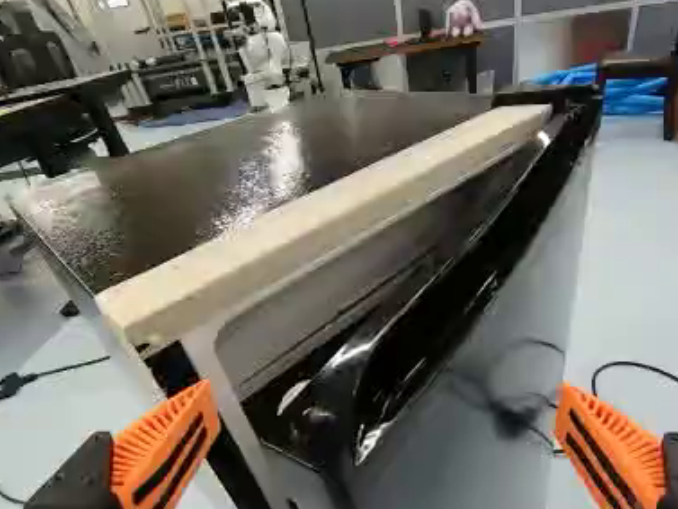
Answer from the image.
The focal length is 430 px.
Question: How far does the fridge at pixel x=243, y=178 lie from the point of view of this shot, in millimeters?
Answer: Measured from the camera, the fridge at pixel x=243, y=178 is 385 millimeters away.

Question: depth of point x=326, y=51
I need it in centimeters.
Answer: Seen from the camera, point x=326, y=51 lies at a depth of 337.2 centimeters.

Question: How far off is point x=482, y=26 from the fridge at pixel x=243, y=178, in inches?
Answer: Going straight from the fridge at pixel x=243, y=178 to point x=482, y=26 covers 138.5 inches.

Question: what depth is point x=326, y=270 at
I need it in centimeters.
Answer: Point x=326, y=270 sits 39.5 centimeters from the camera.

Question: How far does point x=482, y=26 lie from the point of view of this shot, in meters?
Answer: Along the camera's viewing axis, point x=482, y=26 is 3.280 meters out.

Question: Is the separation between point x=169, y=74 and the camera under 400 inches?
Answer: Yes.

